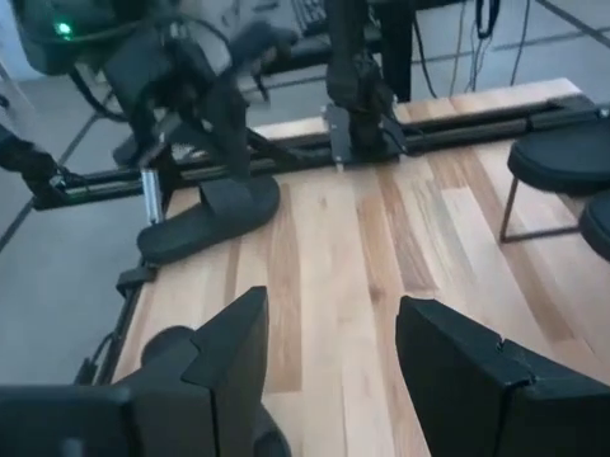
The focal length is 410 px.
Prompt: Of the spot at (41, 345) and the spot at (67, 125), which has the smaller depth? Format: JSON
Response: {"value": "spot at (41, 345)"}

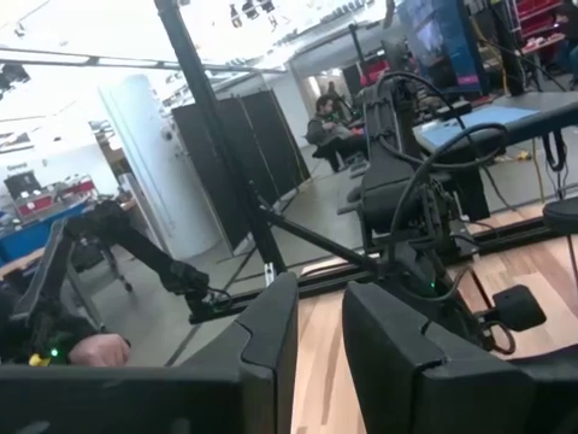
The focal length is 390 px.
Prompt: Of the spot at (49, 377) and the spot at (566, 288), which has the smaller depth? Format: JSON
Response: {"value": "spot at (49, 377)"}

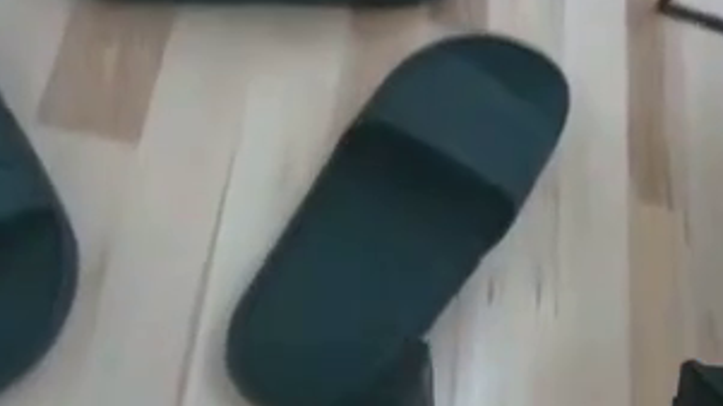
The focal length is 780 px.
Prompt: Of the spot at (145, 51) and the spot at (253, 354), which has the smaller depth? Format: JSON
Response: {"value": "spot at (253, 354)"}

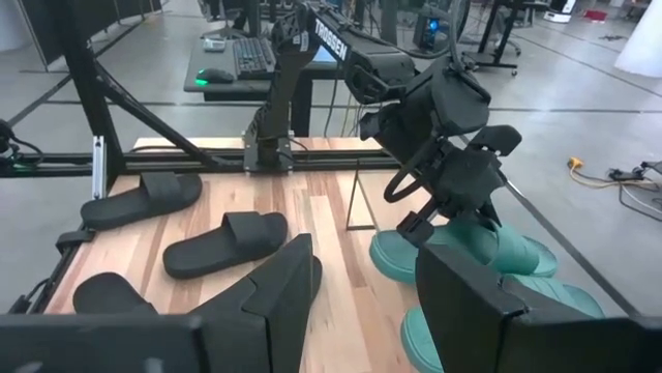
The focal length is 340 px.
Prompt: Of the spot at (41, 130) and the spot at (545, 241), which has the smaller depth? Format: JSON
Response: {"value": "spot at (545, 241)"}

